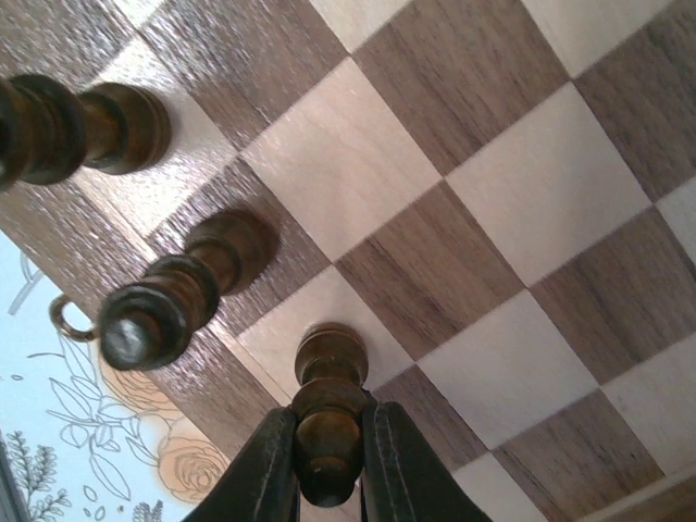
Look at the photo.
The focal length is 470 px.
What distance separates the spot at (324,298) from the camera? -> 0.11 m
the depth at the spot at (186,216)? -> 0.10 m
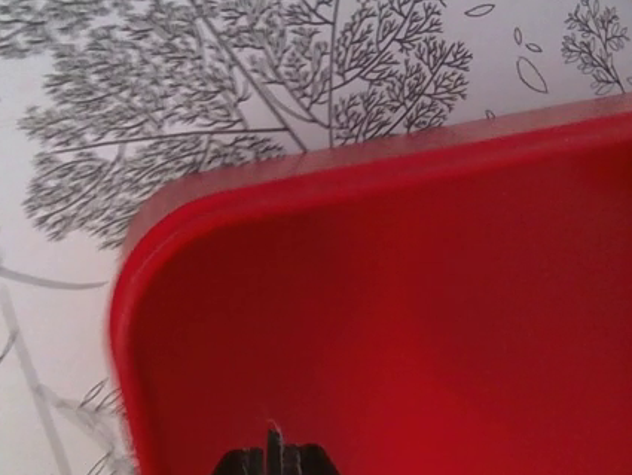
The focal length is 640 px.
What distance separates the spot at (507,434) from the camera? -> 0.17 m
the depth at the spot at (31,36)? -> 0.13 m
